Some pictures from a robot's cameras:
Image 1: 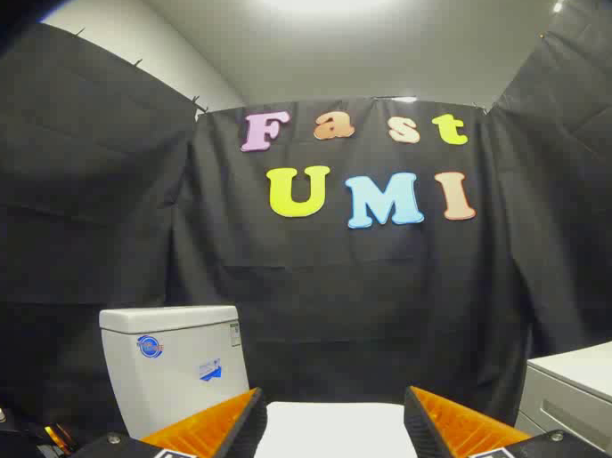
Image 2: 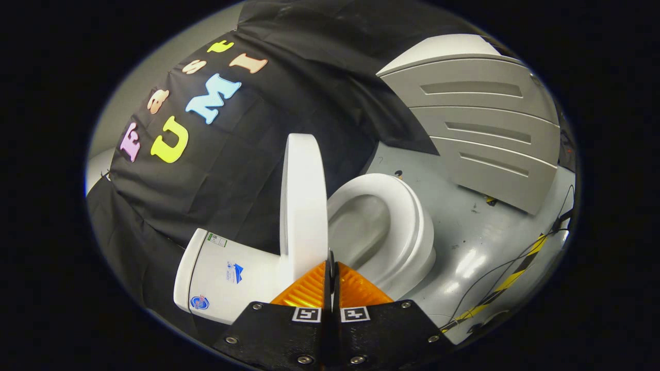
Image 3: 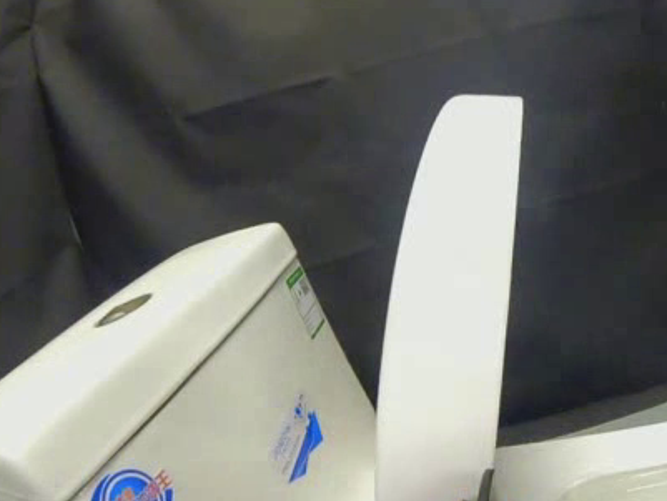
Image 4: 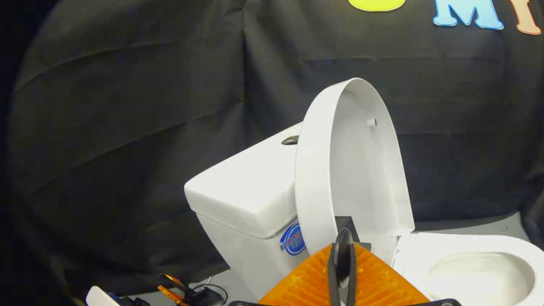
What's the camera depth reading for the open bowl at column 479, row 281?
28.7 cm
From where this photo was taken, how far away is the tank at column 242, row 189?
21.2 cm
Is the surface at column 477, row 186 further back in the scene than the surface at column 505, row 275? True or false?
true
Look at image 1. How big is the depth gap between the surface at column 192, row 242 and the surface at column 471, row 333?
30.8 cm
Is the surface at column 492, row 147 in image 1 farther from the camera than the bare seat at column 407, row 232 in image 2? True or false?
true
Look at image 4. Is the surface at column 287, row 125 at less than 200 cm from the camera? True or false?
true
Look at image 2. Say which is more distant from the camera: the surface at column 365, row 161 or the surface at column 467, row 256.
the surface at column 365, row 161
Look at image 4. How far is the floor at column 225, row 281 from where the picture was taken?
80.2 cm
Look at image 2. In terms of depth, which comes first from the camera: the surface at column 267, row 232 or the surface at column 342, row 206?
the surface at column 342, row 206
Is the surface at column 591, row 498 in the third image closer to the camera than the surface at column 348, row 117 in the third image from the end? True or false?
true
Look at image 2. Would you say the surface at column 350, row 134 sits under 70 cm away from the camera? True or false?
false
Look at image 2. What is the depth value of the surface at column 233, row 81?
72.6 cm
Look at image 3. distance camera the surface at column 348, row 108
101.7 cm
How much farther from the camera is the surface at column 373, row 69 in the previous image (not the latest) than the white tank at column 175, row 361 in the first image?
54.4 cm
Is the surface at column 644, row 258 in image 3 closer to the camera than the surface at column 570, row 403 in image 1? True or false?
false
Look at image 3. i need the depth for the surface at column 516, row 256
102.1 cm
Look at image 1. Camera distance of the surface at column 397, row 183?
144.4 cm
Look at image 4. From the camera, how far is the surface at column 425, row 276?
30.1 cm
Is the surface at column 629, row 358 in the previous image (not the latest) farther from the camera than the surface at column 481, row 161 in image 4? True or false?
true
